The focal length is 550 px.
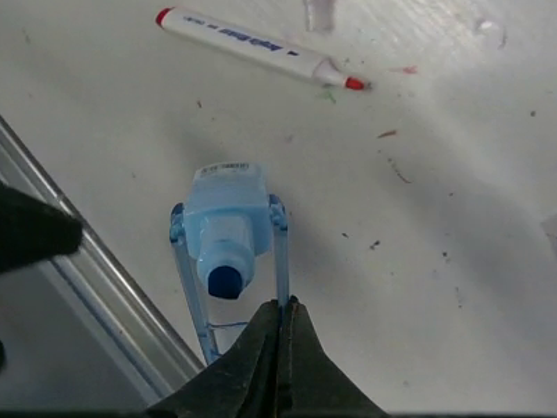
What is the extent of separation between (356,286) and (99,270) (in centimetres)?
22.5

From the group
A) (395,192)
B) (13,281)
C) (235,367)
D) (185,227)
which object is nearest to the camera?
(235,367)

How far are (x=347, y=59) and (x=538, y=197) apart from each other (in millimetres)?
91

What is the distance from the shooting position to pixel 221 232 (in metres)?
0.127

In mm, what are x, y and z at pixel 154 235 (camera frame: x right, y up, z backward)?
(-78, -17, -350)

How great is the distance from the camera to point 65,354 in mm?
505

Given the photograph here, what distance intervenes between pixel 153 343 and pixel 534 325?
0.275 m

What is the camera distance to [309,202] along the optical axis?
0.262 metres

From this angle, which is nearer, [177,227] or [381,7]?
[177,227]

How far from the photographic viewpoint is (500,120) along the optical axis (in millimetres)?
193

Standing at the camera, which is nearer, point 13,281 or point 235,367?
point 235,367

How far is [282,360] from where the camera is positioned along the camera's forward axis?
3.94 inches

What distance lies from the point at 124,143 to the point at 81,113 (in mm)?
40

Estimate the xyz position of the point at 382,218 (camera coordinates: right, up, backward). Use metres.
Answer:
(0.046, -0.004, -0.239)

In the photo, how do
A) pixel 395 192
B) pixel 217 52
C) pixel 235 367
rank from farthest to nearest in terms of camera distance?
pixel 217 52 → pixel 395 192 → pixel 235 367

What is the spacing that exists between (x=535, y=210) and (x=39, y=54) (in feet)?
1.013

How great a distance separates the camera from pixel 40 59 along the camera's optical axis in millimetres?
358

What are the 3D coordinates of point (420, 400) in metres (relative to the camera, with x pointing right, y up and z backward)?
(0.070, -0.095, -0.262)

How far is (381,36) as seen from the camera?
0.211m

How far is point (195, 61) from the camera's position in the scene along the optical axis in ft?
0.905

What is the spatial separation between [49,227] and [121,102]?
16.1cm

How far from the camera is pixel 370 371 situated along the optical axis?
0.276m

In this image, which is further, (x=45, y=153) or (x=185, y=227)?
(x=45, y=153)
